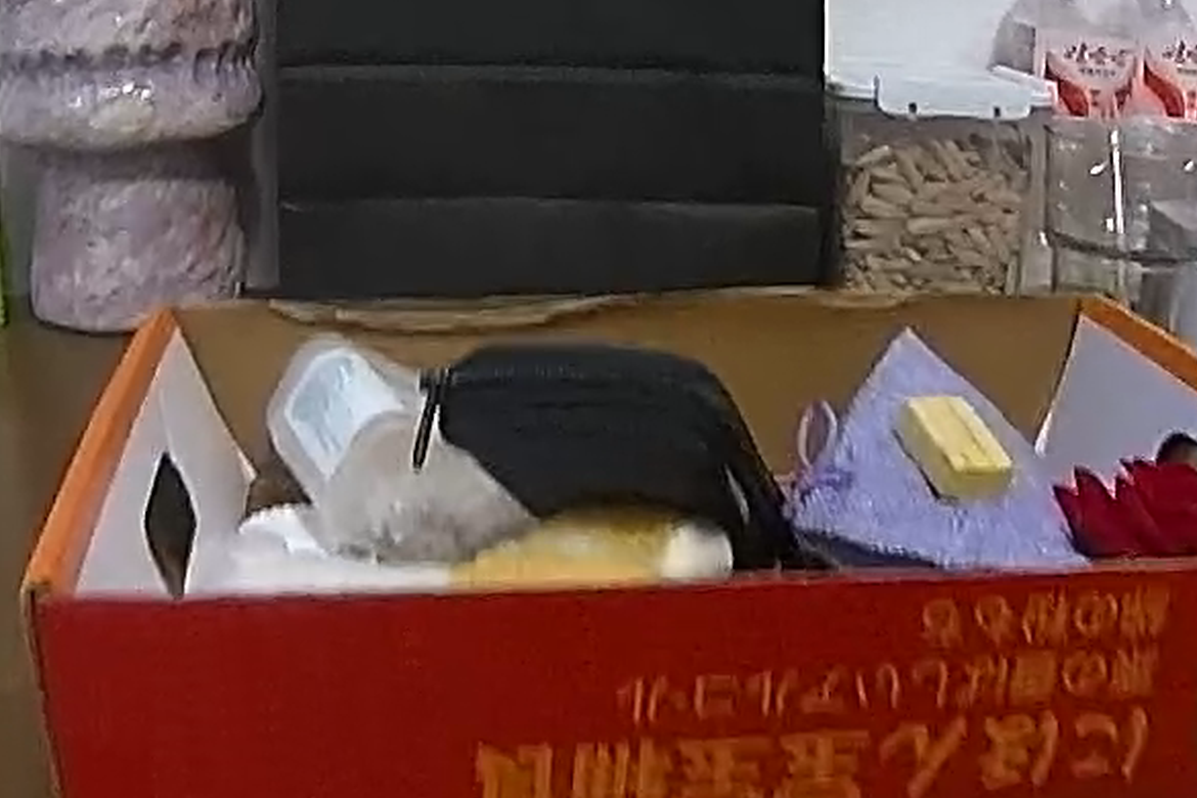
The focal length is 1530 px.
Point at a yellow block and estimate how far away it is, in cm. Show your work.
Location: (960, 438)
Edge pixels: (903, 401), (1002, 493)
Size in pixels = √((1002 − 903)² + (493 − 401)²) = 135 px
True size ≈ 3.8 cm
Distance = focal length × true size ÷ size in pixels = 1530 × 3.8 ÷ 135 = 43.1 cm
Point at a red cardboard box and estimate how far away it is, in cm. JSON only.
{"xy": [682, 741], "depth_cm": 32.3}
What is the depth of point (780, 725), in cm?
32.3
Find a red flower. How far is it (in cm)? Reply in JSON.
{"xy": [1142, 508], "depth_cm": 39.0}
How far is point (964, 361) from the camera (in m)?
0.54
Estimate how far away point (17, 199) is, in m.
0.78
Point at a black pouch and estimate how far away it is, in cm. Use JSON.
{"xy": [600, 426], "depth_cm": 36.7}
